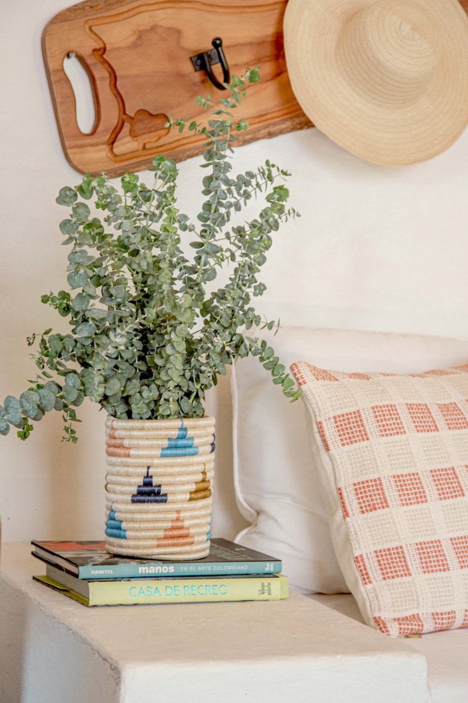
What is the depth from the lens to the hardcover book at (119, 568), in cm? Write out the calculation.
Edge pixels: (42, 560), (274, 557)
True size parallel to the image plane ≈ 35.6 cm
Apparent size = √((274 - 42)² + (560 - 557)²) = 232 px
Focal length ≈ 1490 px
Depth = focal length · true size / apparent size = 1490 · 35.6 / 232 = 228.6 cm
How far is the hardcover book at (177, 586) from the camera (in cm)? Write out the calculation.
Edge pixels: (36, 580), (289, 589)
True size parallel to the image plane ≈ 38.2 cm
Apparent size = √((289 - 36)² + (589 - 580)²) = 253 px
Depth = focal length · true size / apparent size = 1490 · 38.2 / 253 = 225.0 cm
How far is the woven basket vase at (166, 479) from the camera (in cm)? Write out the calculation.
Edge pixels: (159, 419), (159, 560)
True size parallel to the image plane ≈ 21.8 cm
Apparent size = 560 - 419 = 141 px
Depth = focal length · true size / apparent size = 1490 · 21.8 / 141 = 230.4 cm
